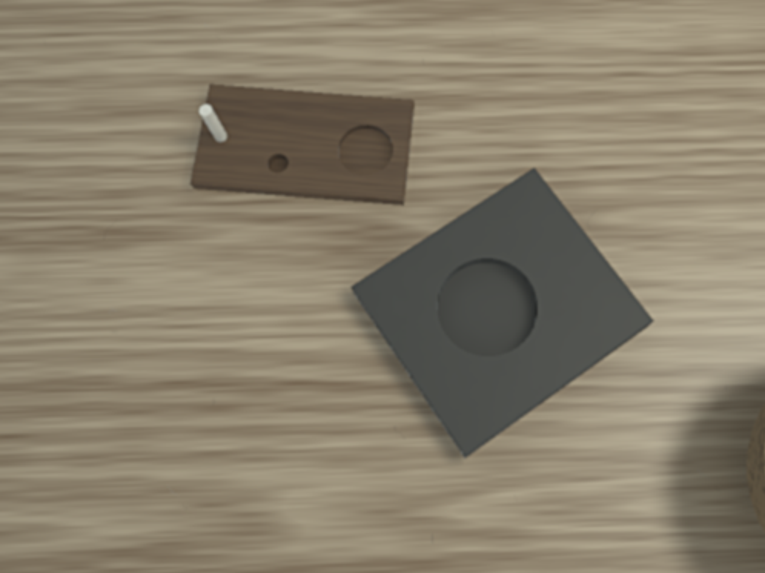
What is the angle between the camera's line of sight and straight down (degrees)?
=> approx. 16 deg
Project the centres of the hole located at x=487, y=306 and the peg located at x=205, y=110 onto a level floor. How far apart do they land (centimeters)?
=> approx. 16.9 cm
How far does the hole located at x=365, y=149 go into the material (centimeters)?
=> approx. 0.5 cm
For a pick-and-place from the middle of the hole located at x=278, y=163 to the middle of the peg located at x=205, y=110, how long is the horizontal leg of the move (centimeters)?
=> approx. 3.5 cm
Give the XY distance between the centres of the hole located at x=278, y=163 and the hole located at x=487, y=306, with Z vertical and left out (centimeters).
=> approx. 13.4 cm
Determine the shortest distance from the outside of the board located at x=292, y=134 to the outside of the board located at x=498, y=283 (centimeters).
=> approx. 2.5 cm
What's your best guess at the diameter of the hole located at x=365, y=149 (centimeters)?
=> approx. 2.9 cm
